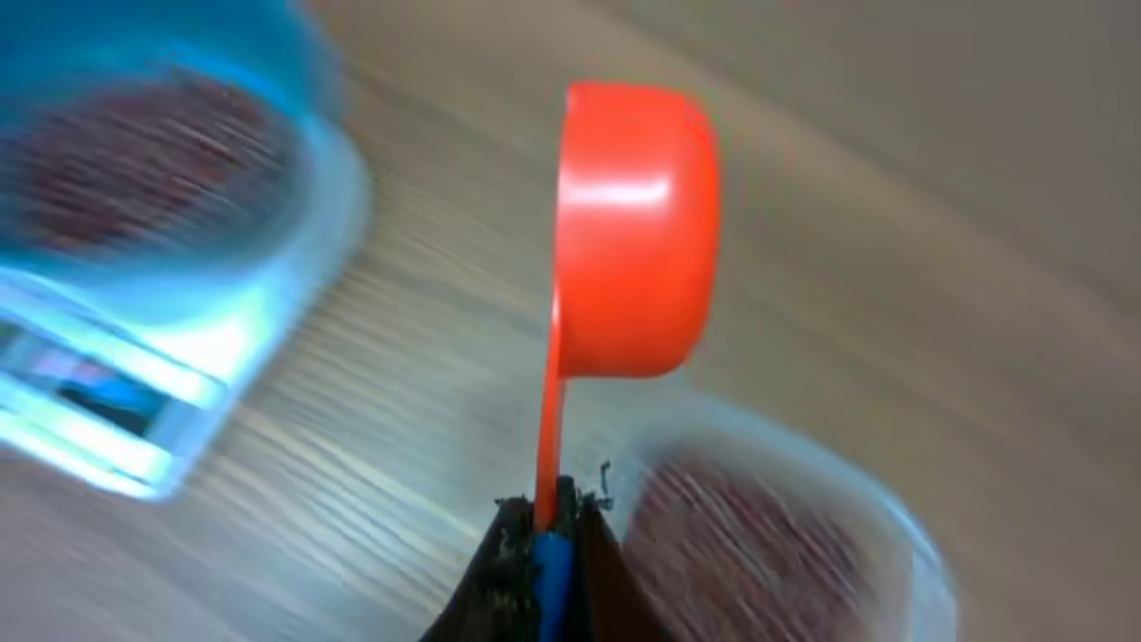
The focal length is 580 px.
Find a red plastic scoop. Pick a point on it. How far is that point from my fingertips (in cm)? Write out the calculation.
Where the fingertips would meet: at (564, 531), depth ≈ 9.5 cm
Red plastic scoop: at (639, 207), depth ≈ 9.9 cm
Ahead = object depth − fingertip depth = 9.9 − 9.5 = 0.4 cm
Right of the fingertips ≈ 1.3 cm
Down from the fingertips ≈ -5.4 cm
Distance = √(ahead² + right² + down²) = √(0.4² + 1.3² + (-5.4)²) = 5.6 cm
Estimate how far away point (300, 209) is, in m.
0.295
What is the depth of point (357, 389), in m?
0.312
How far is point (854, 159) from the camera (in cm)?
44.0
